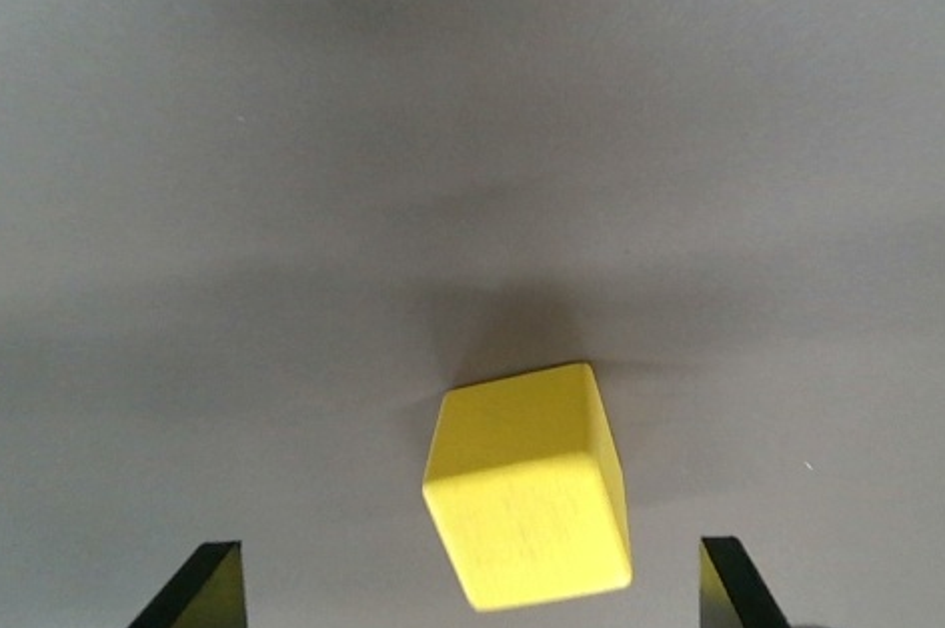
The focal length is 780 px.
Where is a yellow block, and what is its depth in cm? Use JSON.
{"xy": [525, 487], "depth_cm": 21.2}
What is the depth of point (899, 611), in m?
0.292
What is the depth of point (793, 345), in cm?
24.7
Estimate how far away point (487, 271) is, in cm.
24.2
